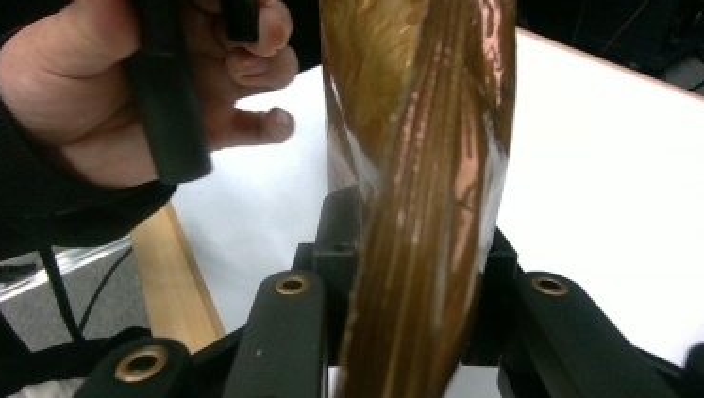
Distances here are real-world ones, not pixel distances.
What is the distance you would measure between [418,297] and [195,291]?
0.326 metres

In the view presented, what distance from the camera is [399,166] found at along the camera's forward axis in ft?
0.215

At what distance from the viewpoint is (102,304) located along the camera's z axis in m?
1.159

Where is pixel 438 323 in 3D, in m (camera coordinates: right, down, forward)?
(0.014, 0.020, 0.066)

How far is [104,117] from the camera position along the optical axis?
0.186 m

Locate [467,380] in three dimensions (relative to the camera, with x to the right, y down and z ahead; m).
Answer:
(0.071, 0.112, 0.250)

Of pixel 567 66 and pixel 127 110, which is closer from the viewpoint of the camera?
pixel 127 110

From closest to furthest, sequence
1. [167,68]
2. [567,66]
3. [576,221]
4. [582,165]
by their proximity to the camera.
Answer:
[167,68] < [576,221] < [582,165] < [567,66]

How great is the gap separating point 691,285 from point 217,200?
0.387 m

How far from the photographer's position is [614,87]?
0.446 m

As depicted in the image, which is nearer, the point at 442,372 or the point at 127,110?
the point at 442,372

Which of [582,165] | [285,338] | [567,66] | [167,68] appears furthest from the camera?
[567,66]

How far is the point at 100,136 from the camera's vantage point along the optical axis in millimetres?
194

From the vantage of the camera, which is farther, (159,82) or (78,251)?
(78,251)

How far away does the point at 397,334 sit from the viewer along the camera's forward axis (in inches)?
2.58

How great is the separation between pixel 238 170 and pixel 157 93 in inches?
10.14

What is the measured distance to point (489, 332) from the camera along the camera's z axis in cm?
8.0

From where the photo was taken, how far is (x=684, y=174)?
13.56 inches

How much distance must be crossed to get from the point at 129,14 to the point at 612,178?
0.372m

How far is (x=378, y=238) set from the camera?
0.065 meters

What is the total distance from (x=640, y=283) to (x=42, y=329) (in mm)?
1417

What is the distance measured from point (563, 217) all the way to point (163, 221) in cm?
37.3

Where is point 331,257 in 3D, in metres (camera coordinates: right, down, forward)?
(-0.004, 0.011, 0.079)
